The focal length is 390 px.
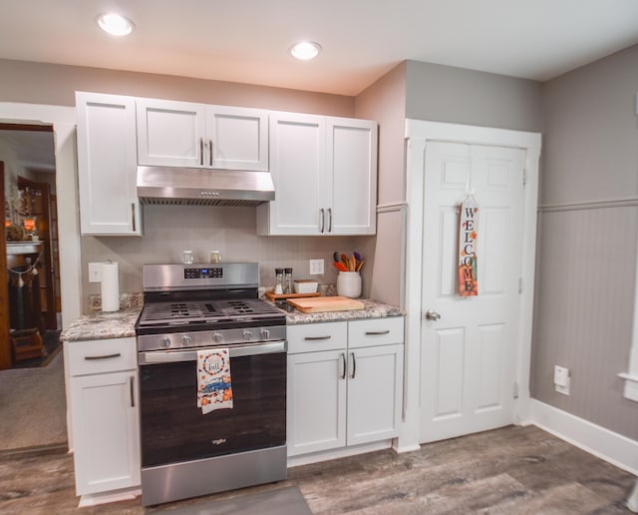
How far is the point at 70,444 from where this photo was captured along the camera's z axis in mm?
2496

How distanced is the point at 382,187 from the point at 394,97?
1.89ft

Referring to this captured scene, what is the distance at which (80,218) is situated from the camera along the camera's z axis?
2.29 metres

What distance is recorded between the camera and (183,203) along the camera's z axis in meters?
2.57

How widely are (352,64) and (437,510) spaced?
2.57 m

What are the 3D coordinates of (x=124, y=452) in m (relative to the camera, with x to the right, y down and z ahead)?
(-1.00, 1.00, 2.03)

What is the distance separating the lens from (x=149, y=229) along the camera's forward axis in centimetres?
263

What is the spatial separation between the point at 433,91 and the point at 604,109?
1.05 metres

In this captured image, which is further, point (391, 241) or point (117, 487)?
point (391, 241)

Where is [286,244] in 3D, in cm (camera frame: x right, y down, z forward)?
(-24, -10, 293)

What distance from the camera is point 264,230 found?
8.62ft

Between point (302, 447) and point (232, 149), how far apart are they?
6.05ft

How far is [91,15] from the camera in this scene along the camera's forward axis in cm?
191

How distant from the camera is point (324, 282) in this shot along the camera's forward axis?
3047 mm

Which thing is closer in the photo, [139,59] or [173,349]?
[173,349]

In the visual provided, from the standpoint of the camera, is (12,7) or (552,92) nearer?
(12,7)

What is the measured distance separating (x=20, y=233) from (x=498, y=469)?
18.4 feet

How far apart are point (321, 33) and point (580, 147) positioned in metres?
1.83

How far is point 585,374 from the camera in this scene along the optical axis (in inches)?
101

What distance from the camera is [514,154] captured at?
274 centimetres

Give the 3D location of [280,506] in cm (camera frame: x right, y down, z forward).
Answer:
(-20, 128, 202)
